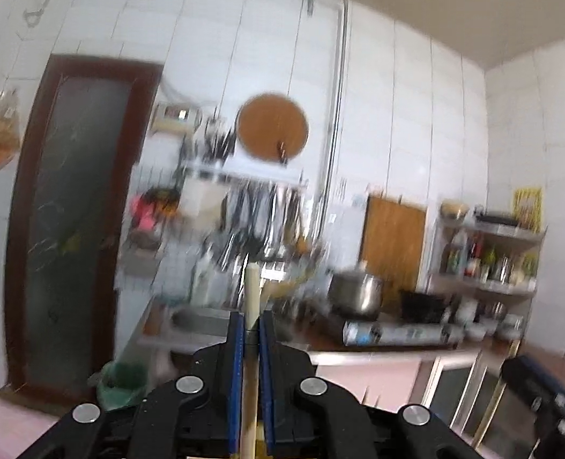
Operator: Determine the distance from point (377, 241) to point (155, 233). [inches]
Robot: I get 45 inches.
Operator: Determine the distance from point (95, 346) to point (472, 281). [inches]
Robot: I get 82 inches.
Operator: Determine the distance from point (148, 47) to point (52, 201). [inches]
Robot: I get 36 inches.
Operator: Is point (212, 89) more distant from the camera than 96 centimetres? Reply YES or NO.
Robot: YES
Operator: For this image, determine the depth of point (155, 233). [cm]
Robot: It's about 142 centimetres away.
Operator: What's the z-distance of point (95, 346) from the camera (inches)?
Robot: 54 inches.
